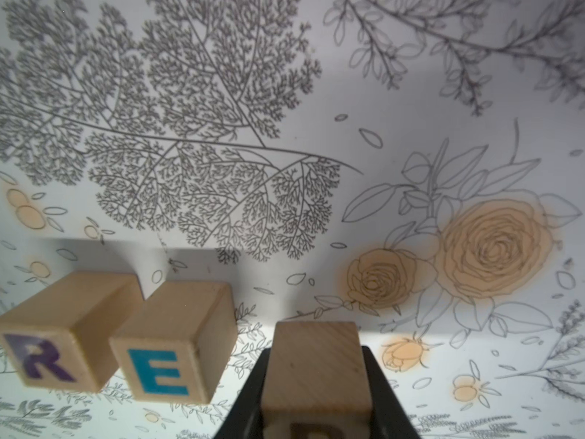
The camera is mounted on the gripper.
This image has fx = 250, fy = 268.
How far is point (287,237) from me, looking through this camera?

9.4 cm

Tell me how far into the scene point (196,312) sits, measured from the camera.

9.0 cm

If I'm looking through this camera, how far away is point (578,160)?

6.9 cm

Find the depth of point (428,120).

7.2 cm

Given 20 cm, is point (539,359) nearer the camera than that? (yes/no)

yes

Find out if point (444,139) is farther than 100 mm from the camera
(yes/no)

no

